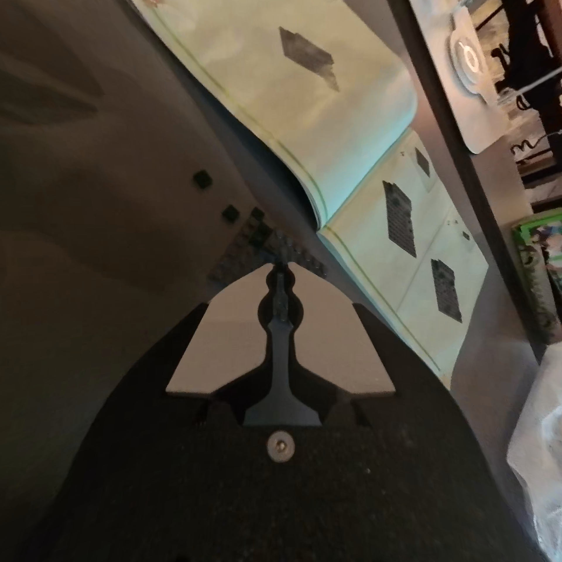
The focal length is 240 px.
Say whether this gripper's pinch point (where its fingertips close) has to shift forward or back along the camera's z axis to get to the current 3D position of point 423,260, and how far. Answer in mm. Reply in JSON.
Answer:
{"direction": "forward", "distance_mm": 89}

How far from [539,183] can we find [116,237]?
232.7 centimetres

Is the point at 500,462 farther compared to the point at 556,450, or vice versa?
the point at 556,450

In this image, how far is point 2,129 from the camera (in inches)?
4.08

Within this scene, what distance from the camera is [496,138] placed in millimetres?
352

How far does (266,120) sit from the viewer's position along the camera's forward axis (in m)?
0.151

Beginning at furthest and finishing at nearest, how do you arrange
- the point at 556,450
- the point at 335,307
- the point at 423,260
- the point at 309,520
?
the point at 556,450, the point at 423,260, the point at 335,307, the point at 309,520

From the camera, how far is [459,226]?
0.274 m

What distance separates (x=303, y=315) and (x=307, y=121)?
142 millimetres

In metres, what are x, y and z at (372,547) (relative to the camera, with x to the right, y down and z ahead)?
(0.015, 0.042, 0.038)

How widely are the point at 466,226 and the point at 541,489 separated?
0.904 feet

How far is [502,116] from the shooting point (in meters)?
0.370

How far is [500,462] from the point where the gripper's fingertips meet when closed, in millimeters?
344

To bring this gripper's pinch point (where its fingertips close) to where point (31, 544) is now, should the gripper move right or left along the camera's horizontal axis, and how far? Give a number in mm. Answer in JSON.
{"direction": "left", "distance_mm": 43}

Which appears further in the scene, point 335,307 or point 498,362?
point 498,362

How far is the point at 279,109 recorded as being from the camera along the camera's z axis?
0.156 meters

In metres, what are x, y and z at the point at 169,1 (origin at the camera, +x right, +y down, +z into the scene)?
(-0.067, -0.169, 0.142)

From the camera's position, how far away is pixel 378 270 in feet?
0.656

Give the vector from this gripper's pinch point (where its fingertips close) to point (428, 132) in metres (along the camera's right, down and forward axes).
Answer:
(0.167, -0.160, 0.124)

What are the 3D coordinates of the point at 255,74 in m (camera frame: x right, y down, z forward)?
(-0.017, -0.138, 0.157)

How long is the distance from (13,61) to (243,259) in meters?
0.137

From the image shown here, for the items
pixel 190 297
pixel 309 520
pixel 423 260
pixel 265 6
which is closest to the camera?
pixel 309 520

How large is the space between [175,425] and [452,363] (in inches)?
10.68

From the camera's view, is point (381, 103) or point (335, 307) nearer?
point (335, 307)

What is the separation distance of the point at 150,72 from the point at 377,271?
202 millimetres

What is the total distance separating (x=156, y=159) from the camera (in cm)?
13.2

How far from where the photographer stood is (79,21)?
0.122m
